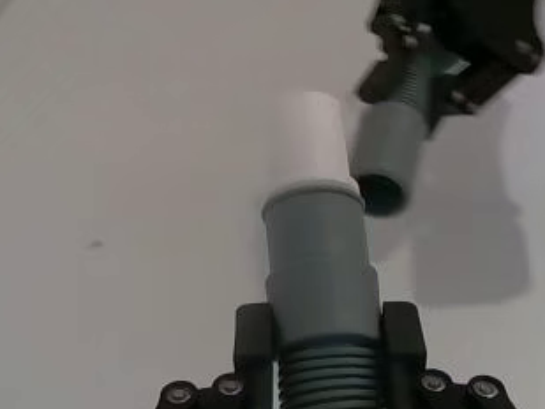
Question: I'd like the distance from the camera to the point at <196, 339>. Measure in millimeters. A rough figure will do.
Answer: 325 millimetres

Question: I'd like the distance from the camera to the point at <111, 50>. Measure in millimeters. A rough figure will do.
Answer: 473 millimetres

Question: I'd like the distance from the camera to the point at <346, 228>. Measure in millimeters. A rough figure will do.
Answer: 175 millimetres

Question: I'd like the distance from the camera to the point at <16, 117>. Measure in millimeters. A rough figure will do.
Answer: 440 millimetres

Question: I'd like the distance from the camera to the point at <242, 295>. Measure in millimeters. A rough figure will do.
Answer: 336 millimetres

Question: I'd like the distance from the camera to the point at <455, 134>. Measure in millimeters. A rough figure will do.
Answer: 382 millimetres

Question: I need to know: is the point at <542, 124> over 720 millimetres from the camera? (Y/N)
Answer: N

